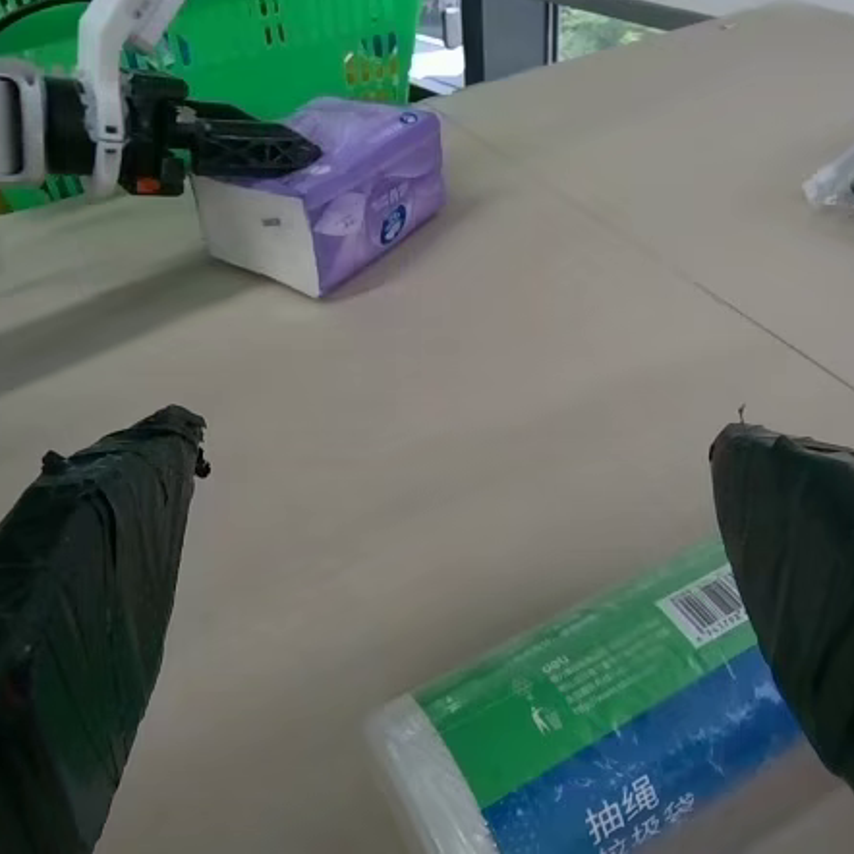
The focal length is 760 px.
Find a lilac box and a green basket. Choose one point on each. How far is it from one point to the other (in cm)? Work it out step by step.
Lilac box: pixel (310, 227), depth ≈ 39.0 cm
Green basket: pixel (296, 14), depth ≈ 57.2 cm
Difference across the image ≈ 20.3 cm
Depth difference = 57.2 - 39.0 = 18.2 cm
Straight-line distance = sqrt(difference across the image^2 + depth difference^2) = sqrt(20.3^2 + 18.2^2) = 27.3 cm
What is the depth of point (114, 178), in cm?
38.8
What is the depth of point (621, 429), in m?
0.310
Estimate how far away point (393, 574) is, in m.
0.271
